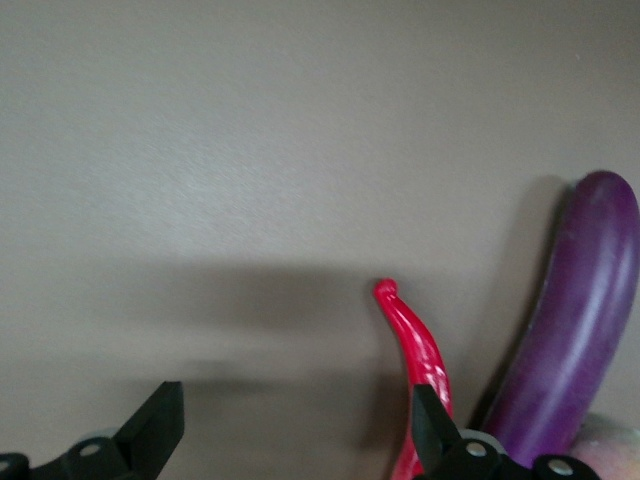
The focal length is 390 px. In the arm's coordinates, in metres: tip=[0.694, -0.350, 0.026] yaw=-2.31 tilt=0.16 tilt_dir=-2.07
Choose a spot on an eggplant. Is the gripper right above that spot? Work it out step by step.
Eggplant: at (579, 335)
Where the gripper would land: (293, 364)
Offset right in the image ≈ 0.136 m
Offset up in the image ≈ 0.016 m
Image right, in the arm's axes = (cos(yaw), sin(yaw)) = (cos(-2.31), sin(-2.31)) = (-0.674, -0.739)
Image up, in the arm's axes = (-sin(yaw), cos(yaw)) = (0.739, -0.674)
Move = offset right · image right + offset up · image up = 0.136 · (-0.674, -0.739) + 0.016 · (0.739, -0.674) = (-0.080, -0.111) m
New position = tip + move = (0.694, -0.350) + (-0.080, -0.111) = (0.614, -0.461) m
Length of the move = √((-0.080)² + (-0.111)²) = 0.137 m
Lined up (within 0.02 m)? 0.137 ≥ 0.02, so no
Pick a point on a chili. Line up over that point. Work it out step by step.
Chili: at (412, 345)
Where the gripper would land: (293, 364)
Offset right in the image ≈ 0.059 m
Offset up in the image ≈ 0.009 m
Image right, in the arm's axes = (cos(yaw), sin(yaw)) = (cos(-2.31), sin(-2.31)) = (-0.674, -0.739)
Image up, in the arm's axes = (-sin(yaw), cos(yaw)) = (0.739, -0.674)
Move = offset right · image right + offset up · image up = 0.059 · (-0.674, -0.739) + 0.009 · (0.739, -0.674) = (-0.033, -0.050) m
New position = tip + move = (0.694, -0.350) + (-0.033, -0.050) = (0.661, -0.400) m
Length of the move = √((-0.033)² + (-0.050)²) = 0.060 m
Lined up before the move (within 0.02 m)? 0.060 ≥ 0.02, so no
